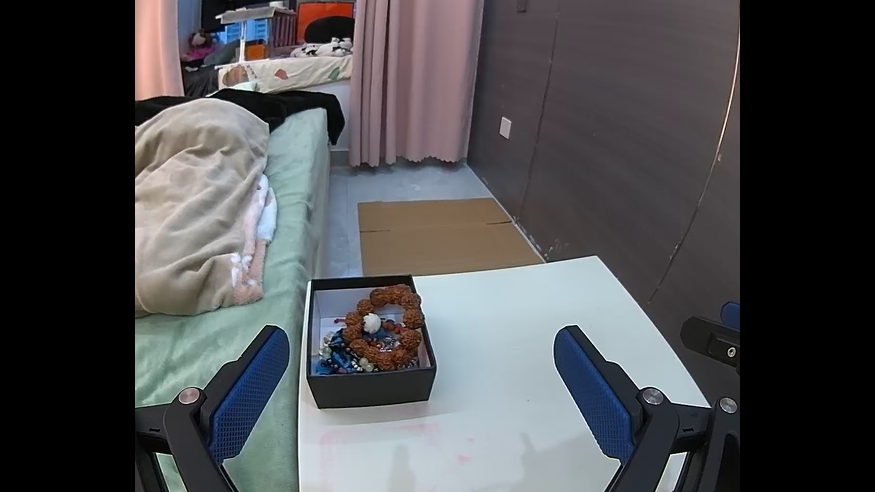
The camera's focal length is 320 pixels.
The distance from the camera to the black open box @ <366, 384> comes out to 0.23 metres.
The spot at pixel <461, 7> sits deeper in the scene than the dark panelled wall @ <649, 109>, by 0.63 metres.
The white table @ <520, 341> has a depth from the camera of 0.34 metres.
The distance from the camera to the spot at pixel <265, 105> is 0.94 metres.
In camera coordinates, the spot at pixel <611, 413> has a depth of 0.07 metres.
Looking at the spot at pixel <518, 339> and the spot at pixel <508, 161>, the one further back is the spot at pixel <508, 161>.
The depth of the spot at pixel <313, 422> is 0.23 metres.
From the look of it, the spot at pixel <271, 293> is 0.36 metres from the camera.
